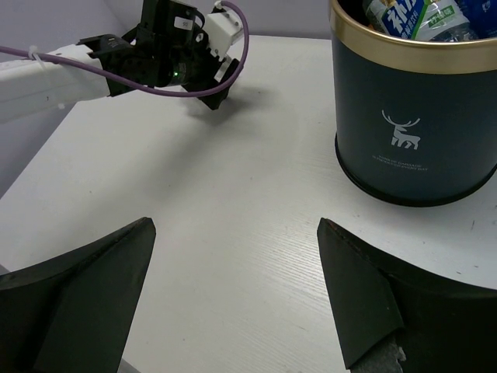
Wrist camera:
Operator: Am I to the right of the bin at pixel (411, 101), meaning I should slide left? Reply YES or NO.
Robot: NO.
Operator: Determine the axial distance between the fingertips and the bin at pixel (411, 101). Give it in cm.
Robot: 15.6 cm.
